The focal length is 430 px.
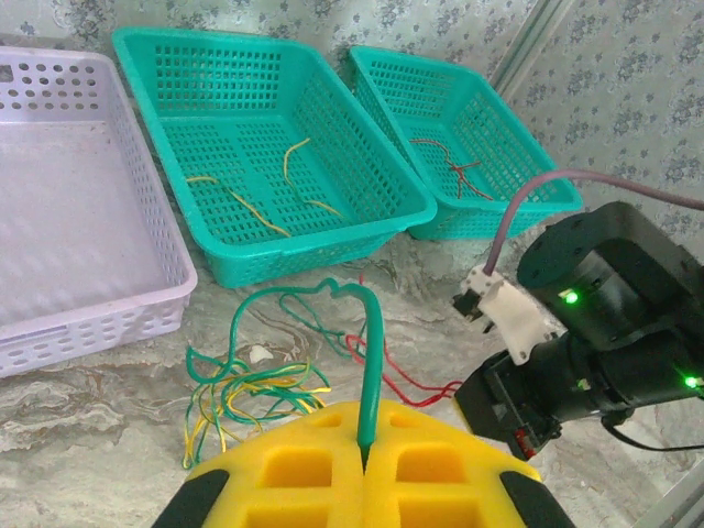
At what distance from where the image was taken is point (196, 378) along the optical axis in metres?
0.374

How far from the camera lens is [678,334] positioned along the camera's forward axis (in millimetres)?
229

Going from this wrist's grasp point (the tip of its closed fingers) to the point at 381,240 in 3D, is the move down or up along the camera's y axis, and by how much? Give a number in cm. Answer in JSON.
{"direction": "up", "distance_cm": 6.2}

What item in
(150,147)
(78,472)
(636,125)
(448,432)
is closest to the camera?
(448,432)

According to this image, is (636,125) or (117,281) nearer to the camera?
(117,281)

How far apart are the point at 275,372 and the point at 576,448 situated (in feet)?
1.103

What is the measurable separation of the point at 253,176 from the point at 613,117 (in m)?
0.606

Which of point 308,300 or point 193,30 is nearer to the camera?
point 308,300

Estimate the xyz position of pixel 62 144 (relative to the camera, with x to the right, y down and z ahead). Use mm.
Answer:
(-332, -135, 480)

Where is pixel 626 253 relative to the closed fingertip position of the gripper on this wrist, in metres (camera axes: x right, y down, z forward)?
(0.133, -0.041, 0.120)

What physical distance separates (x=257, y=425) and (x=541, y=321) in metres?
0.242

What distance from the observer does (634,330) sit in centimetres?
22.9

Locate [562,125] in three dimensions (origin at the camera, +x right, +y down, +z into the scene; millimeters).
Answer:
(382, -259, 798)

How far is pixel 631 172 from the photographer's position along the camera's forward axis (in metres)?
0.712

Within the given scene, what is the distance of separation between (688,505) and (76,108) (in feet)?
2.686

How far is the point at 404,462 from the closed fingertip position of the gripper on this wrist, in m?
0.024

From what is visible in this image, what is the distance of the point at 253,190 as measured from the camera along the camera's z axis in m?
0.536

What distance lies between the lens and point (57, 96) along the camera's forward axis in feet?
1.567

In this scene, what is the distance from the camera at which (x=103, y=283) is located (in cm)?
39.7

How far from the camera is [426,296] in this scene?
0.530m

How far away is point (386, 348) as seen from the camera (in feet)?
1.518

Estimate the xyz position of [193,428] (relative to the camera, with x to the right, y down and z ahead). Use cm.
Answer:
(-13.4, 13.3, 35.0)

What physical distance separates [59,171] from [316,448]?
512 mm

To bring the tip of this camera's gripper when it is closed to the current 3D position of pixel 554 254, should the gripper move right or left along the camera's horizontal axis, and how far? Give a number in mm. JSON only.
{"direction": "right", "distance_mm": 110}

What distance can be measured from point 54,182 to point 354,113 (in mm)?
345

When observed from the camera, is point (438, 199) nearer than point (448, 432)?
No

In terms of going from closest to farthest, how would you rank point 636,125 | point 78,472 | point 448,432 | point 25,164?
point 448,432 < point 78,472 < point 25,164 < point 636,125
